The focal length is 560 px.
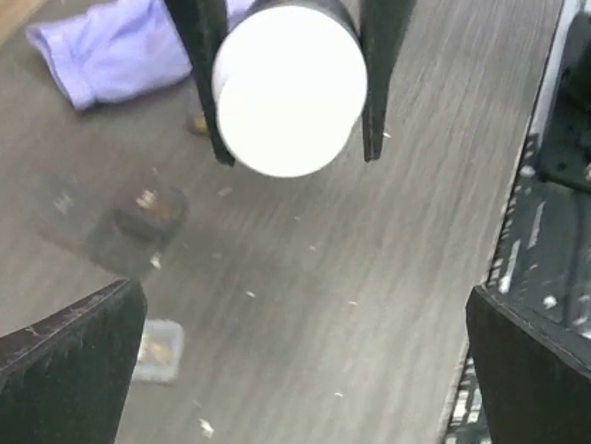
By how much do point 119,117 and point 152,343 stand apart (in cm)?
18.6

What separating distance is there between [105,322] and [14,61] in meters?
0.378

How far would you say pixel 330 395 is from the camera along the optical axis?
0.977 feet

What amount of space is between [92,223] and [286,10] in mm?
207

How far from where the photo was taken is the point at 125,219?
0.335m

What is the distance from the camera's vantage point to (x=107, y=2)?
0.471 metres

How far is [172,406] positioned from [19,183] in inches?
7.20

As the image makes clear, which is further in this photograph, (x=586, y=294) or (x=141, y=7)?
(x=141, y=7)

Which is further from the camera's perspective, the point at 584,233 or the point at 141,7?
the point at 141,7

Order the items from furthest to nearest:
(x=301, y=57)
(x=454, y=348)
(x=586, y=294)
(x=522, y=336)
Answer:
(x=586, y=294) → (x=454, y=348) → (x=301, y=57) → (x=522, y=336)

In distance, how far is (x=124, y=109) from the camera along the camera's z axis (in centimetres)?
40.4

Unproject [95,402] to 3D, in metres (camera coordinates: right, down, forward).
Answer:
(-0.042, 0.038, 0.117)

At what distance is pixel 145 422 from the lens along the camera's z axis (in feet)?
0.941

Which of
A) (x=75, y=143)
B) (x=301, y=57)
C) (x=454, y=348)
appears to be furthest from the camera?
(x=75, y=143)

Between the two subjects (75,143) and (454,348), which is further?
(75,143)

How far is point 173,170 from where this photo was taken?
1.236ft

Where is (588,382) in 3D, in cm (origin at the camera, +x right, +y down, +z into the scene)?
(4.6, 2.5, 8.5)

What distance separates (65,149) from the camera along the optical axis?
38.3 centimetres

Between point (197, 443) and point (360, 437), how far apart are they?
0.276 ft

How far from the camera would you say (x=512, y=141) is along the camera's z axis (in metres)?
0.405

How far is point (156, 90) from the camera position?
0.416 meters

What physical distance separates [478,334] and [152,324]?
0.659 feet

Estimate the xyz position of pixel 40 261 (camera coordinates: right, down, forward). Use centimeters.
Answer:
(-15.3, 2.4, 33.6)
